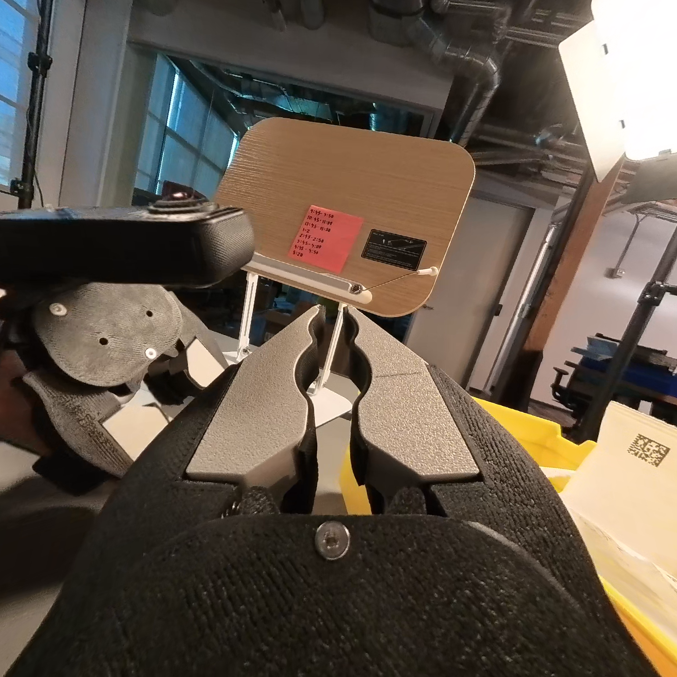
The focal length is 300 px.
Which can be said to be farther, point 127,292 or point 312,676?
point 127,292

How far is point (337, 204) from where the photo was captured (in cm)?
38.4

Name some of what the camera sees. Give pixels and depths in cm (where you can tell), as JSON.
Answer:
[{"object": "white packet", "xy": [630, 479], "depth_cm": 13.6}, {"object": "yellow bin", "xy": [516, 433]}, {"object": "black label", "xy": [393, 249], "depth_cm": 35.5}, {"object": "pink note", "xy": [324, 236], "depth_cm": 37.9}, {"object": "wooden board", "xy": [348, 196], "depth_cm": 38.3}]

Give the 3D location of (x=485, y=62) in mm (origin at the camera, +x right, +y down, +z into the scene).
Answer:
(1061, -1998, 2112)

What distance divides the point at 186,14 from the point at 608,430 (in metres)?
4.075

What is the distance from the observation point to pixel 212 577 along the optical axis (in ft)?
0.152

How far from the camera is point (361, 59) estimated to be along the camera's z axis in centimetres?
240.2

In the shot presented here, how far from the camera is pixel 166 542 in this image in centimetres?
5.3

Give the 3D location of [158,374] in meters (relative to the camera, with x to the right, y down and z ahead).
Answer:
(-0.113, 0.022, 0.185)

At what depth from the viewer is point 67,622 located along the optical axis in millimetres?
45

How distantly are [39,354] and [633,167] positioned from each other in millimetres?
3751

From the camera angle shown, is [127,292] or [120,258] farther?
[127,292]

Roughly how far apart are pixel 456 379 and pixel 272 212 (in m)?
4.069

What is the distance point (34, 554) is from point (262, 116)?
4.984m

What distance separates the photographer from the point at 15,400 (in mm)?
124

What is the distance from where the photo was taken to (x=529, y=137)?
2768 millimetres

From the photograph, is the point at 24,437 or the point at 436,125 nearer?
the point at 24,437

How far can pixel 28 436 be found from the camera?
12.7 centimetres
